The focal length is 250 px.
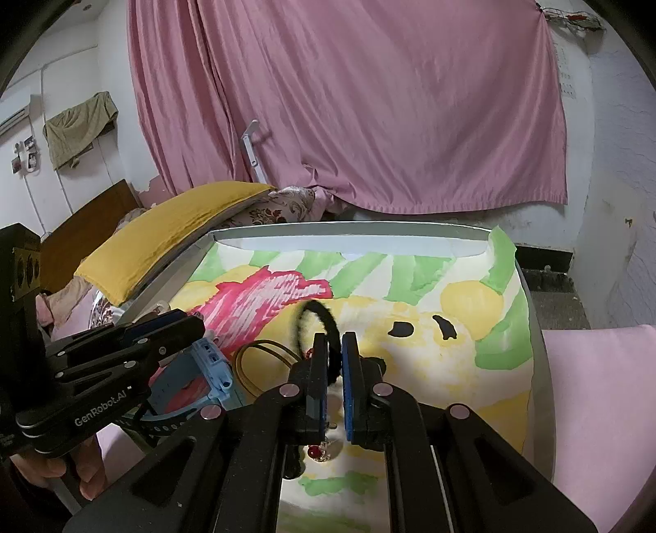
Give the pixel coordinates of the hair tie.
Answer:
(318, 324)

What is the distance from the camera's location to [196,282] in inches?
10.91

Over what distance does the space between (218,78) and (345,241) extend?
1341 mm

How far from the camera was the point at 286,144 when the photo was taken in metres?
1.149

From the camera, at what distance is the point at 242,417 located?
68 millimetres

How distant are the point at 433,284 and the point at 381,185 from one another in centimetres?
104.7

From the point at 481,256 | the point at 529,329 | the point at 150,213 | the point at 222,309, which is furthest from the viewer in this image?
the point at 150,213

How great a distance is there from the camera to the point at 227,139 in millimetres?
1186

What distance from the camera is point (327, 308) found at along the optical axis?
7.90 inches

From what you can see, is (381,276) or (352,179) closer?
(381,276)

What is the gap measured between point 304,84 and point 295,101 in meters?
0.101

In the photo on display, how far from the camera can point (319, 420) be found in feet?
0.221

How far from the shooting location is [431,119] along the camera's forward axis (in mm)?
823

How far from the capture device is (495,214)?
39.51 inches

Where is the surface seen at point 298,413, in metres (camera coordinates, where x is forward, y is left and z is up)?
(0.071, 0.010, -0.043)

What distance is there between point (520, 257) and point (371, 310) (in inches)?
53.36

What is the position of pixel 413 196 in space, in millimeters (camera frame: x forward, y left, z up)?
(1105, -395, 380)

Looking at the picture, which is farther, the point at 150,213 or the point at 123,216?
the point at 123,216
